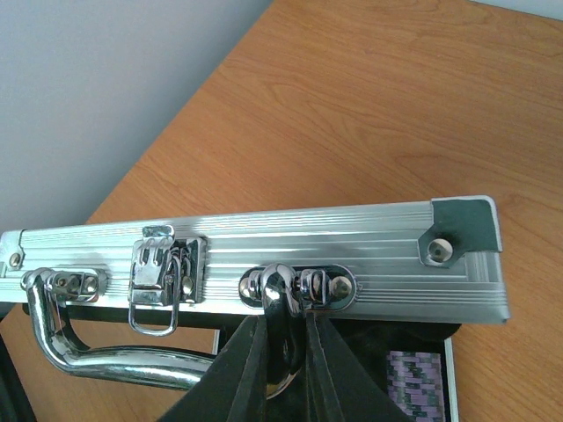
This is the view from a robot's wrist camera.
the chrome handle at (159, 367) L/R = left
